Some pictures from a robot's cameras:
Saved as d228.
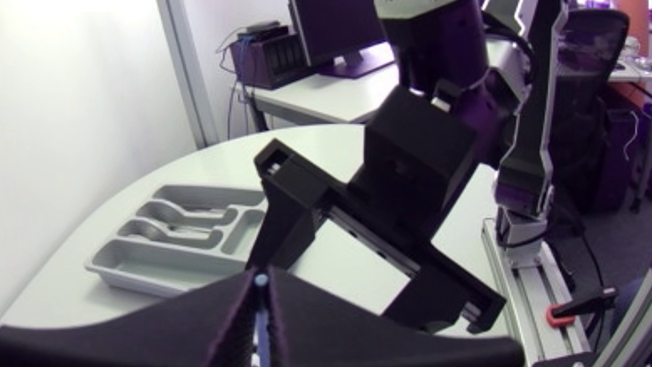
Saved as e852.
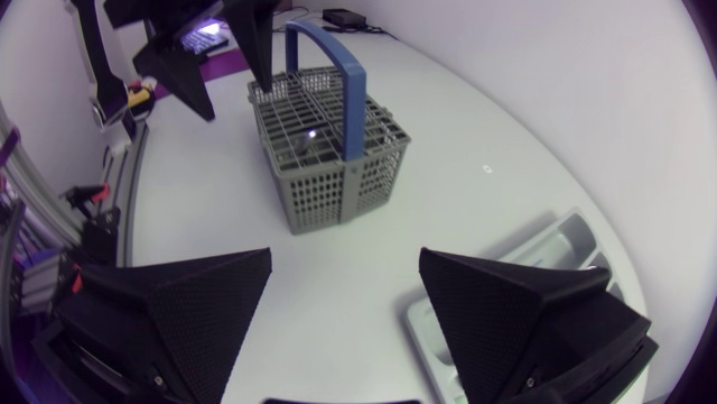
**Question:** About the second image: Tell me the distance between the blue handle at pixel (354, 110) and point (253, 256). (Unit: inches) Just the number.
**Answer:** 6.0

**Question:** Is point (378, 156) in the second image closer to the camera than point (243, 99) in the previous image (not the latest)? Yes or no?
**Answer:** yes

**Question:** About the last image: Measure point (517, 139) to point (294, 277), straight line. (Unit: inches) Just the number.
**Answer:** 22.1

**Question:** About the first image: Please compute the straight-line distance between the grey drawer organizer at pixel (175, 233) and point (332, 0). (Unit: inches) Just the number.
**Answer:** 41.1

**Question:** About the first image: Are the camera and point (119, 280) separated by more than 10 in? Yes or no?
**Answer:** yes

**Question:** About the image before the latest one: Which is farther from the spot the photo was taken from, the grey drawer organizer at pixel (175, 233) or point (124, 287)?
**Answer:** grey drawer organizer at pixel (175, 233)

